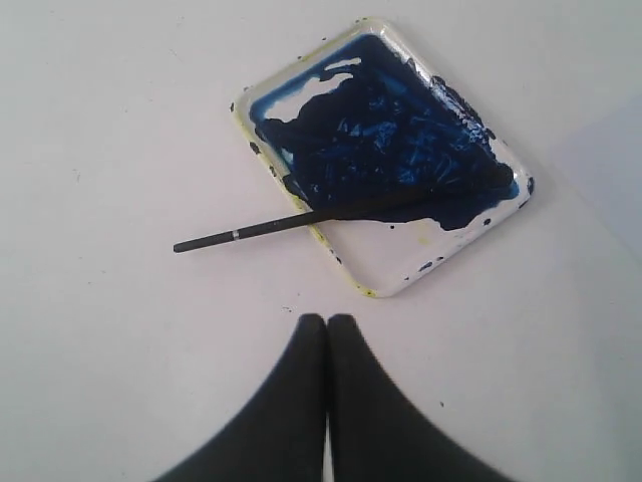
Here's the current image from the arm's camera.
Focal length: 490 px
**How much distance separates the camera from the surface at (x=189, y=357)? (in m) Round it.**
Close to 0.42 m.

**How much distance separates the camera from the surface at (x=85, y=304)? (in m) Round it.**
Close to 0.45 m.

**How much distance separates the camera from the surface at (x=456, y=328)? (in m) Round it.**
Close to 0.41 m.

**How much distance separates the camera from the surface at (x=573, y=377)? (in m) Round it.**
Close to 0.39 m.

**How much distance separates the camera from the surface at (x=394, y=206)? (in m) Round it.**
Close to 0.46 m.

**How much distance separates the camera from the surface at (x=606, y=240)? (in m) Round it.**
Close to 0.43 m.

